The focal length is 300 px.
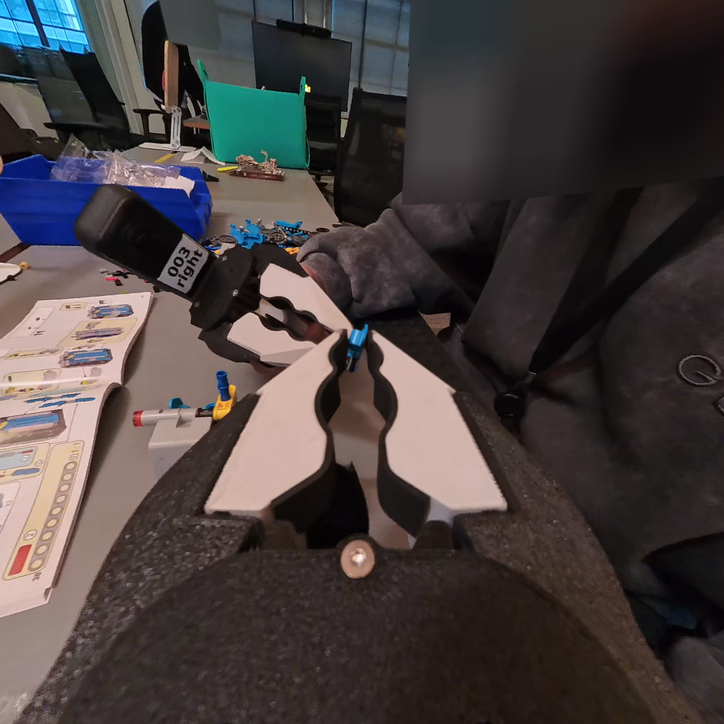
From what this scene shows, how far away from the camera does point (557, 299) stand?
27.6 centimetres

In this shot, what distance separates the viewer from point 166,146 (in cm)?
143.3

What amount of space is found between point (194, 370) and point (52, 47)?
7.361 m

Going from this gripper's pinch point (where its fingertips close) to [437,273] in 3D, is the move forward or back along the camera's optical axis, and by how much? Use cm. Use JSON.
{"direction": "forward", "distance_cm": 26.9}

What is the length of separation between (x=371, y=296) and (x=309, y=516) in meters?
0.359

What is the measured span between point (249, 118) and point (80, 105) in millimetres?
5617

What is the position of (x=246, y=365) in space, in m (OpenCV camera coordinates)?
(-0.131, 0.004, 0.345)

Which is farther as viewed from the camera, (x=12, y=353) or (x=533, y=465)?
(x=12, y=353)

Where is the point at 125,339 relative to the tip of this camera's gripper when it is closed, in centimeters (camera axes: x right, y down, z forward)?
(-26.3, -1.0, 18.6)

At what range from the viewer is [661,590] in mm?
224

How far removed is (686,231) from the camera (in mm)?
199

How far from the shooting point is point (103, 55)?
4.657 metres

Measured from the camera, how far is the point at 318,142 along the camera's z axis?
3089 mm

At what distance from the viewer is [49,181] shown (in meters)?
0.462

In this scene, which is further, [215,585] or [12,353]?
[12,353]

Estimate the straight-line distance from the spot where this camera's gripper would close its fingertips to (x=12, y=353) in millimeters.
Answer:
378

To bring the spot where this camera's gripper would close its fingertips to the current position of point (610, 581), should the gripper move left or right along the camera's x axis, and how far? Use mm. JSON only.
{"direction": "right", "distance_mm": 43}

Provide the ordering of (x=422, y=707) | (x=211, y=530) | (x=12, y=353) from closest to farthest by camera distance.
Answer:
(x=422, y=707)
(x=211, y=530)
(x=12, y=353)

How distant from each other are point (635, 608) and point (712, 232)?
0.903ft

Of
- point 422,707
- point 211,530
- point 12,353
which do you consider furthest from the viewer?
point 12,353

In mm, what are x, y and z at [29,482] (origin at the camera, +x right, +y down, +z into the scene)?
(-236, 86, 216)

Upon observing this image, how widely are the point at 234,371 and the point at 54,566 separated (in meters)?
0.195

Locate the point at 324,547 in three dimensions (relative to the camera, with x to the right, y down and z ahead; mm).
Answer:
(-26, 129, 212)

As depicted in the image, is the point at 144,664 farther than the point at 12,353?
No

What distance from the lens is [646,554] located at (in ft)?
0.714

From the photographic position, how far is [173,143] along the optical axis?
1420 millimetres

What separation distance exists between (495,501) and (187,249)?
10.05 inches
